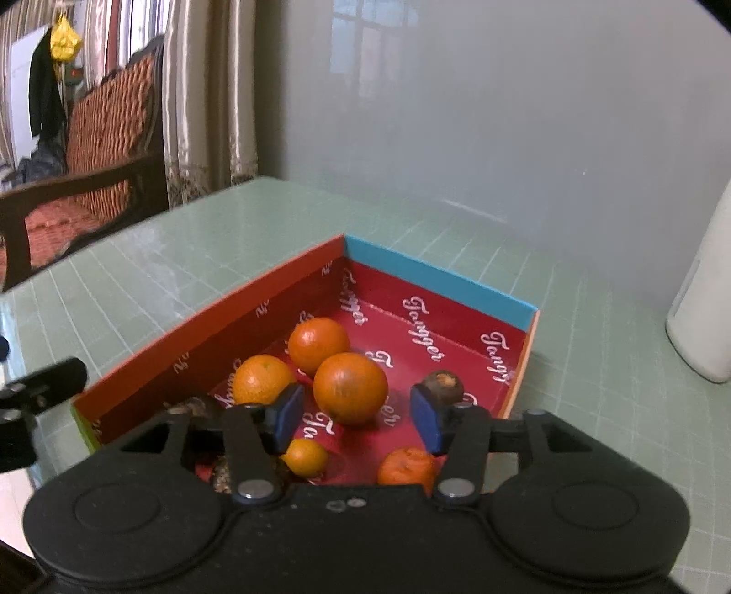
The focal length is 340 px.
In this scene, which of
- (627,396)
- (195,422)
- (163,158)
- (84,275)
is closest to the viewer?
(195,422)

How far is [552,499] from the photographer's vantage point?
4.8 cm

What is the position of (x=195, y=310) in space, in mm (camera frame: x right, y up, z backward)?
(-148, 2, -280)

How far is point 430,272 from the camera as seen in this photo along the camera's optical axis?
0.255m

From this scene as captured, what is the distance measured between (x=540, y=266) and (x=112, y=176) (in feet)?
2.708

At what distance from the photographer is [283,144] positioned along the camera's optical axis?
0.631m

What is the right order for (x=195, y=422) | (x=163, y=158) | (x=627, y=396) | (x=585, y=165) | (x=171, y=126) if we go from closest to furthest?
(x=195, y=422) < (x=627, y=396) < (x=585, y=165) < (x=171, y=126) < (x=163, y=158)

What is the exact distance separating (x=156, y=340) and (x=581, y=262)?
0.492 metres

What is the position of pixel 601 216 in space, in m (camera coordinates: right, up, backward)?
(0.319, 0.127, -0.357)

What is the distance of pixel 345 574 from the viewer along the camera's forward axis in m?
0.038

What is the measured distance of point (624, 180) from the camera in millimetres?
314

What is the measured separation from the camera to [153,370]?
0.543ft

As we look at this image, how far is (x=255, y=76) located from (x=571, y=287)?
706 mm

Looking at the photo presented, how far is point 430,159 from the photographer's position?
0.473 metres

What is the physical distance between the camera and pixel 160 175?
25.85 inches

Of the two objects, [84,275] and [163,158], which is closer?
[84,275]

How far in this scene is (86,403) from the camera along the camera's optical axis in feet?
0.417

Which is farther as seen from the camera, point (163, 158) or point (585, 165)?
point (163, 158)

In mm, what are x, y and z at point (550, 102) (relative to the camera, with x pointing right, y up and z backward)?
(245, 272, -327)

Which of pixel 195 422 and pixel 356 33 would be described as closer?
pixel 195 422

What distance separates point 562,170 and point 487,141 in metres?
0.112

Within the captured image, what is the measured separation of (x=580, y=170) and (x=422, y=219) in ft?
0.796

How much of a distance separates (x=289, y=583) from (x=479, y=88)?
0.514 metres
